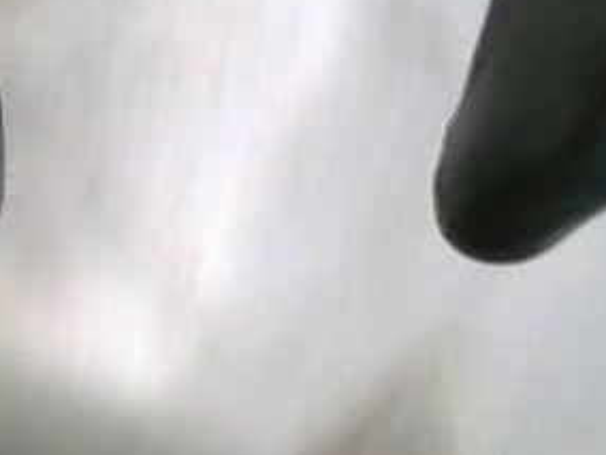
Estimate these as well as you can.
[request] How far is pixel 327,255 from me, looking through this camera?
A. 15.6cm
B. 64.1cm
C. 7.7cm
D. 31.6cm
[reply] B. 64.1cm
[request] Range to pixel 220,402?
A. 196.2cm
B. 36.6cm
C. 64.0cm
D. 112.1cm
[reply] C. 64.0cm
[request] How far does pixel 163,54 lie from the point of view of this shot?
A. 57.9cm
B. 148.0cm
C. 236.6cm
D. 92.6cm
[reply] A. 57.9cm
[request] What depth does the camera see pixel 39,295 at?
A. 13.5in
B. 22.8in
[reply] B. 22.8in
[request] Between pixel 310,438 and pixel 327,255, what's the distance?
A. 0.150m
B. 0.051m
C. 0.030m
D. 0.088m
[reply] A. 0.150m
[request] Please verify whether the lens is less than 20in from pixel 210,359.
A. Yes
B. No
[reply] B. No
